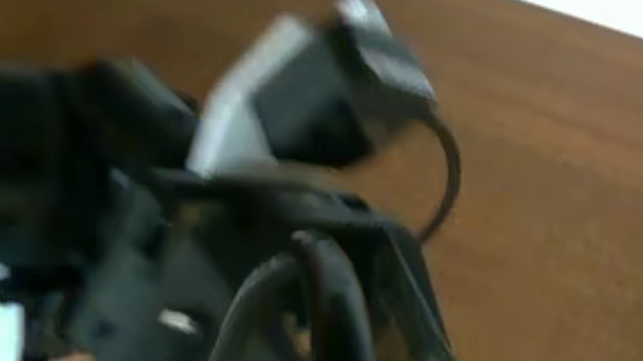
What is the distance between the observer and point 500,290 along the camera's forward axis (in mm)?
582

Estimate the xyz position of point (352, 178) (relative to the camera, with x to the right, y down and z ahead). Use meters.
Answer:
(0.030, -0.002, 0.662)

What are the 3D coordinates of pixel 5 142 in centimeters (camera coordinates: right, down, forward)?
(-10.5, -1.3, 25.1)

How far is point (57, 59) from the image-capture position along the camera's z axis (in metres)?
0.81

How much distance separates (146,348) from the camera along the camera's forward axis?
0.712ft

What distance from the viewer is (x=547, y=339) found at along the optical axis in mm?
555

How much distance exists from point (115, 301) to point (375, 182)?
44.5 centimetres

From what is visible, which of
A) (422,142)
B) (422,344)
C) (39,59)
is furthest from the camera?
(39,59)

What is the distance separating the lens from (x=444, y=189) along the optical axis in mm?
635

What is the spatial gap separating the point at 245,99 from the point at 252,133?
11 mm

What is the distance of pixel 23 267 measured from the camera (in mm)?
288

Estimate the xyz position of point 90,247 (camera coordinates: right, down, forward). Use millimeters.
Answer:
(-87, 26, 283)

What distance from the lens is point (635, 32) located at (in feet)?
2.19

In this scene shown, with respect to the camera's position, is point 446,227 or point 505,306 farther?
point 446,227

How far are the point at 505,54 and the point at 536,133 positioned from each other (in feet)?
0.30

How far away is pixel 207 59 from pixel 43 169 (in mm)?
522

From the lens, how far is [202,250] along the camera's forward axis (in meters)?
0.20

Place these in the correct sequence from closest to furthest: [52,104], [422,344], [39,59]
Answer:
[422,344] → [52,104] → [39,59]

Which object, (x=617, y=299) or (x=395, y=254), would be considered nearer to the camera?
(x=395, y=254)

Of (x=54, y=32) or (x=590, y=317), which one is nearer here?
(x=590, y=317)

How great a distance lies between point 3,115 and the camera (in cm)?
25.3

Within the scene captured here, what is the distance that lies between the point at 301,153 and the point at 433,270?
39.1cm

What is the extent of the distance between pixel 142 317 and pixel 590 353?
16.82 inches
